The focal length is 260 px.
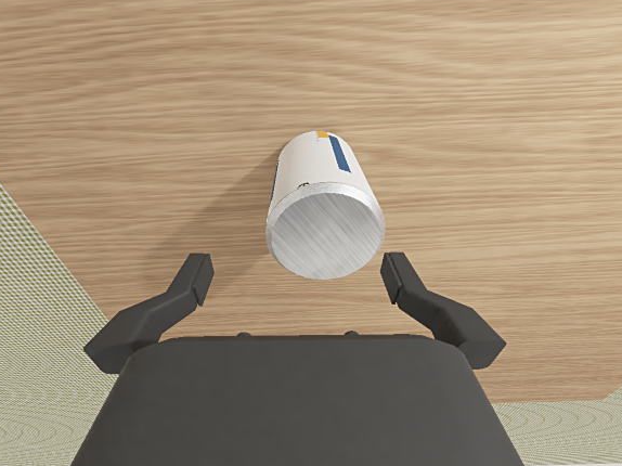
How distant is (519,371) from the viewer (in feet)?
1.622

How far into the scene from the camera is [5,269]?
1.233m

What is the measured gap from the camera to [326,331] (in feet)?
1.319

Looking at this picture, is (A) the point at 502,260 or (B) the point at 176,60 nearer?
(B) the point at 176,60

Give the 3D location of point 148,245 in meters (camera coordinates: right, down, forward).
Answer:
(-0.185, 0.014, 0.294)

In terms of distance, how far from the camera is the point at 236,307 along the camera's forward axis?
14.26 inches

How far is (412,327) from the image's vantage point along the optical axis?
1.326ft

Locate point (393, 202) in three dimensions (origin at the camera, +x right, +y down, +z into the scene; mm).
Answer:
(85, -32, 273)

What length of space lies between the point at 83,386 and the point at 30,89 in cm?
263.8

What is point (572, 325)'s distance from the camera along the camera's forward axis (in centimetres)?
41.4

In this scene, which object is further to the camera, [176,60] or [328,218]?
[176,60]

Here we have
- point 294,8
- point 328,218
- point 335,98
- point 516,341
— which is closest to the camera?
point 328,218

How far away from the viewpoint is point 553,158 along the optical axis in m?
0.253

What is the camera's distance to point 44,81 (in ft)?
0.646

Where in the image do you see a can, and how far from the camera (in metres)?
[322,209], 0.147 metres

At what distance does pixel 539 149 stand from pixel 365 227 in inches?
8.31

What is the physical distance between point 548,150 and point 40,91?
0.435 metres

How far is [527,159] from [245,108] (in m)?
0.261
